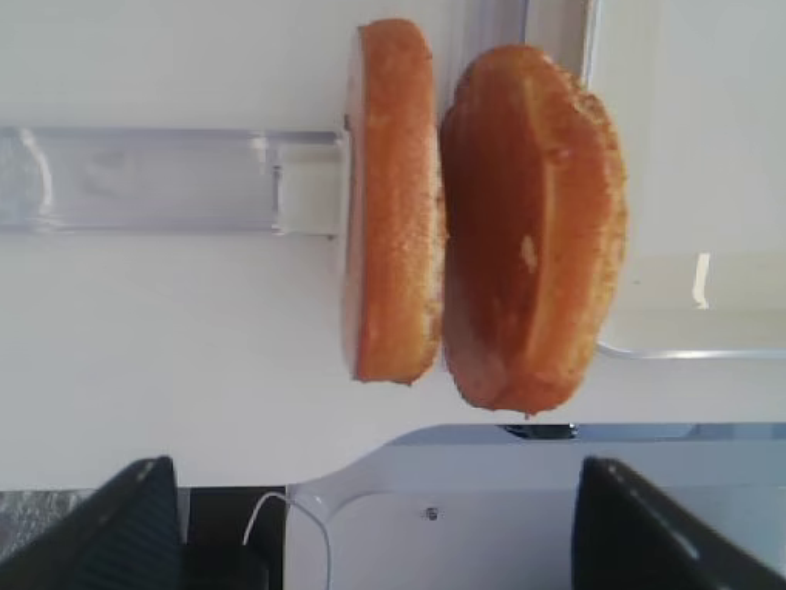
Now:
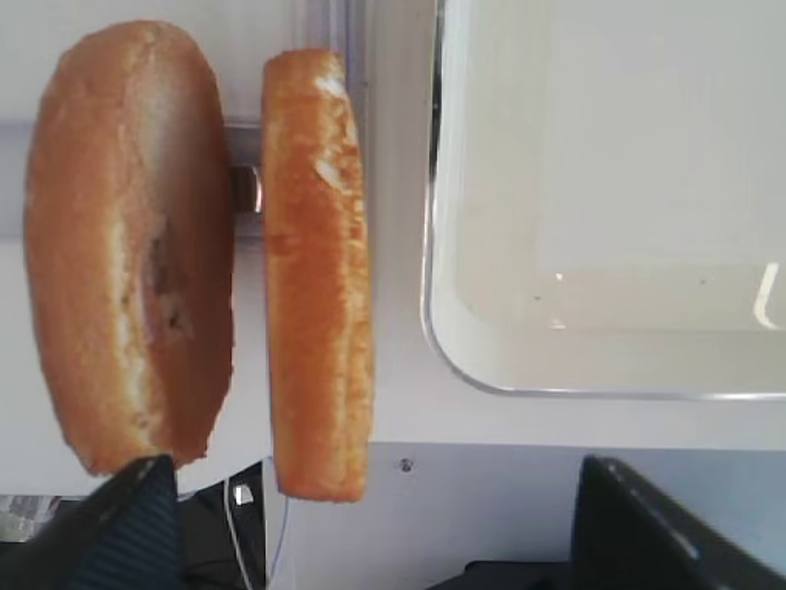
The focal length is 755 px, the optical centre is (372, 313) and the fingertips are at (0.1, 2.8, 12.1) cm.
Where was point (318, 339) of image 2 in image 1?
[587, 225]
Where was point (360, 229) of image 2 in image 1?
[614, 144]
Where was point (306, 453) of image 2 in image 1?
[560, 333]
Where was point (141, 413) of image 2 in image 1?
[432, 299]
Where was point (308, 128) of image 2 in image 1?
[554, 83]
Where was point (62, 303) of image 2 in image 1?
[394, 200]
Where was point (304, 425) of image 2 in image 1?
[566, 304]
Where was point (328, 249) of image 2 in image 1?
[593, 158]
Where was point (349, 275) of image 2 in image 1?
[611, 176]
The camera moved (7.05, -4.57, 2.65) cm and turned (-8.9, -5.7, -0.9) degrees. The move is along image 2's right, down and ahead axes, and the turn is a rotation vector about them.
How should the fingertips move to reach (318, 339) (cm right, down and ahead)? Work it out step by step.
Same point in image 1: (587, 225)
Lens distortion: small
Without the rotation = (587, 225) rotated by (8.9, 5.7, 0.9) degrees = (682, 102)
Parallax in x = 682 - 318 = 364 px
Pixels from centre = 682 - 372 = 310 px
Depth = (focal length * move right - pixels from centre * move ahead) / parallax = (755 * 7.05 - 310 * 2.65) / 364 = (5322.75 - 821.5) / 364 = 4501.25 / 364 = 12.4 cm
Right of the camera = (x - centre x) * depth / focal length = (318 - 372) * 12.4 / 755 = -0.9 cm
Down from the camera = (y - centre y) * depth / focal length = (339 - 313) * 12.4 / 755 = 0.4 cm
From the fingertips = (right, down, depth) - fingertips = (-0.9, 0.4, 12.4) - (0.1, 2.8, 12.1) = (-1.0, -2.4, 0.3) cm
Would the fingertips close on that exact spot? no
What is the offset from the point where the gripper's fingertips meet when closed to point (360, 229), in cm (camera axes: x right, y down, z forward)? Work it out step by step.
Same point in image 1: (614, 144)
Lens distortion: small
Without the rotation = (614, 144) rotated by (8.9, 5.7, 0.9) degrees = (718, 11)
Parallax in x = 718 - 360 = 358 px
Pixels from centre = 718 - 372 = 346 px
Depth = (focal length * move right - pixels from centre * move ahead) / parallax = (755 * 7.05 - 346 * 2.65) / 358 = (5322.75 - 916.9) / 358 = 4405.85 / 358 = 12.3 cm
Right of the camera = (x - centre x) * depth / focal length = (360 - 372) * 12.3 / 755 = -0.2 cm
Down from the camera = (y - centre y) * depth / focal length = (229 - 313) * 12.3 / 755 = -1.4 cm
From the fingertips = (right, down, depth) - fingertips = (-0.2, -1.4, 12.3) - (0.1, 2.8, 12.1) = (-0.3, -4.2, 0.2) cm
Would the fingertips close on that exact spot? no
